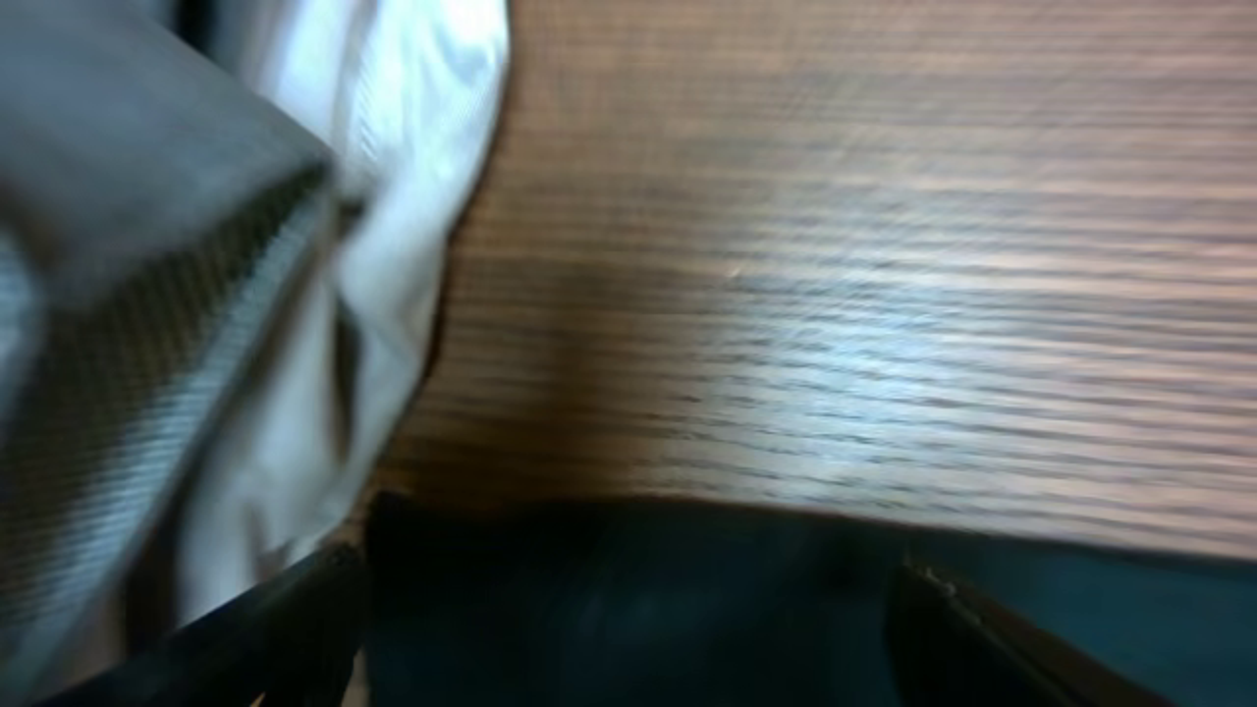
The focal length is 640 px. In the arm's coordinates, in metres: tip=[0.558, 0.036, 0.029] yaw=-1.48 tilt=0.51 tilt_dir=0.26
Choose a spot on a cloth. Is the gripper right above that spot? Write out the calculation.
Cloth: pixel (382, 69)
Where the gripper would land: (640, 533)
Error right in the image ~ -0.041 m
Error up in the image ~ 0.080 m
Image right, in the arm's axes = (cos(yaw), sin(yaw)) = (cos(-1.48), sin(-1.48)) = (0.091, -0.996)
Image up, in the arm's axes = (-sin(yaw), cos(yaw)) = (0.996, 0.091)
Move = error right * image right + error up * image up = -0.041 * (0.091, -0.996) + 0.080 * (0.996, 0.091) = (0.076, 0.048) m
New position = tip + move = (0.558, 0.036) + (0.076, 0.048) = (0.634, 0.084) m
Length of the move = sqrt(0.076**2 + 0.048**2) = 0.090 m
Lined up (within 0.02 m)? 0.090 >= 0.02, so no
